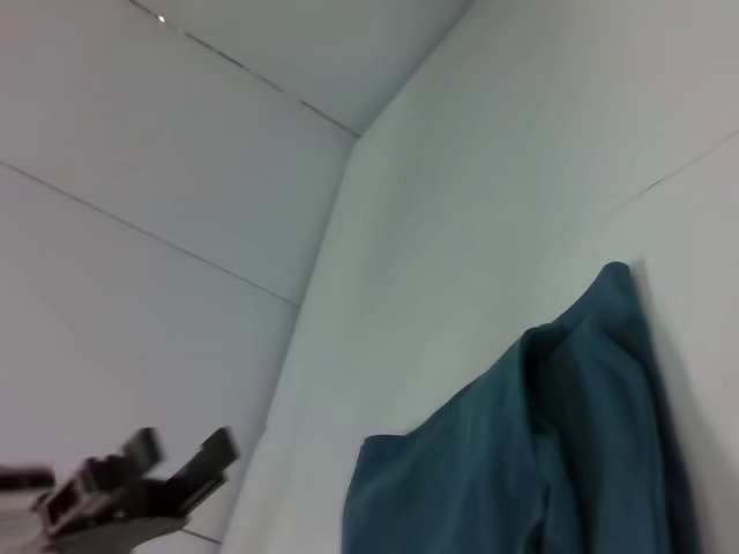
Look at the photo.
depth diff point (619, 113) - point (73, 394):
-15.8 in
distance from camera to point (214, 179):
47.4 in
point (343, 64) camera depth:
49.5 in
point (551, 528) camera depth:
13.9 in
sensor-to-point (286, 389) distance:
40.6 in
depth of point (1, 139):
40.9 in
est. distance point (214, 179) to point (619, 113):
31.7 in
